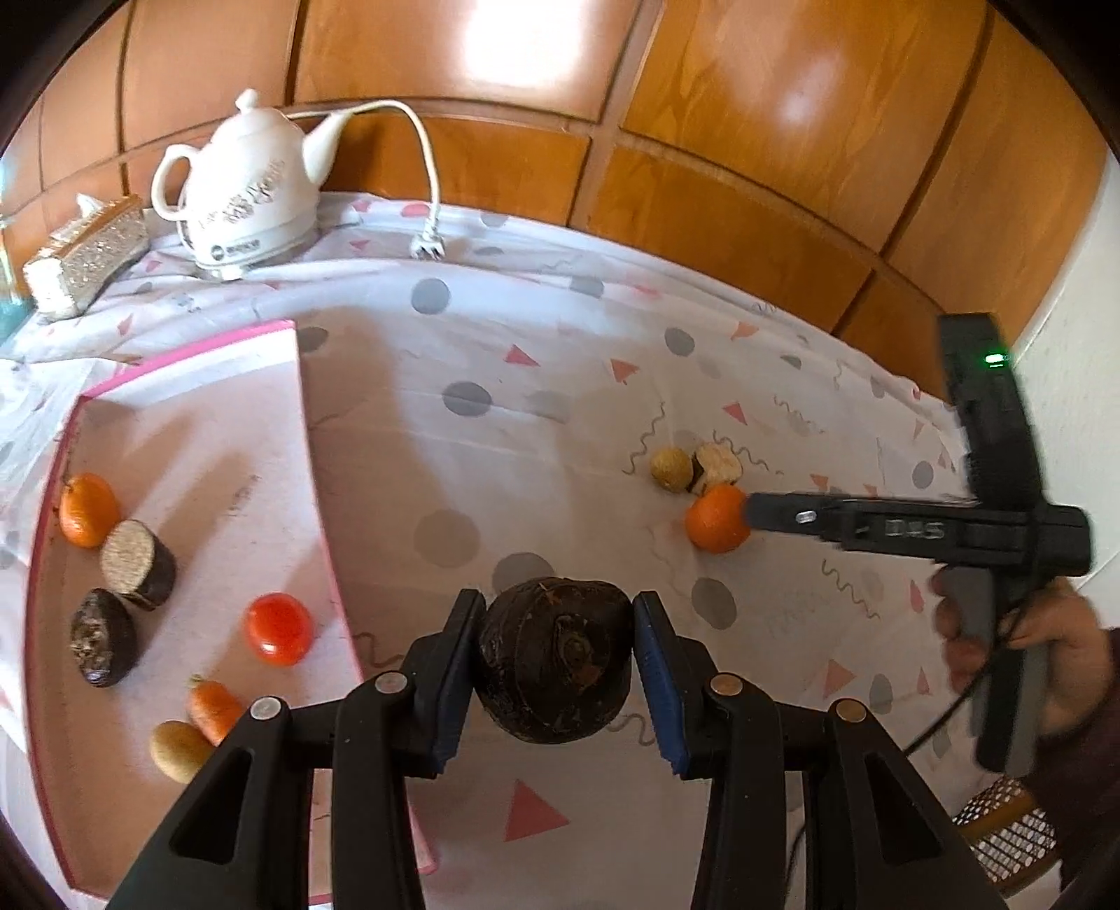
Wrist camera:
If the image were wrongly displayed as its mirror image, which way would one look from the loose orange near (715, 520) to find the red tomato near (278, 628), right or left? right
Suppose the picture is reflected across a vertical line. Would the dark round root then sit to the right or left of the red tomato near (278, 628)? left
Would it be a mistake to say the loose orange near (715, 520) is farther from the camera than the dark round root? no
